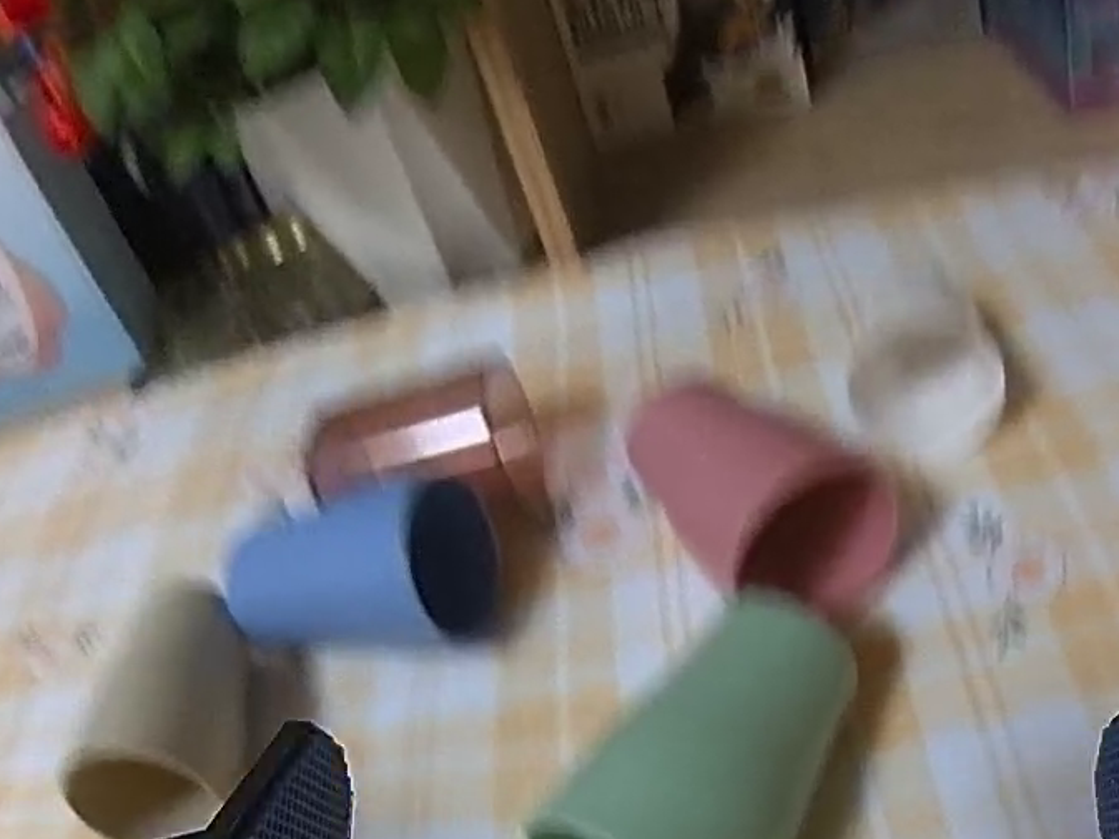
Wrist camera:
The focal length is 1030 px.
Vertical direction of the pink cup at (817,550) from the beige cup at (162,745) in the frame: up
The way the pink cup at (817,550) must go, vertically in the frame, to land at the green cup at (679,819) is down.
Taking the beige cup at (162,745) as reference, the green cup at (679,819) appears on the right side in the photo.
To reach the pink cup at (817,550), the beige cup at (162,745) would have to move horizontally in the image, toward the right.
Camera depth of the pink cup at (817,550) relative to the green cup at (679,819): farther.
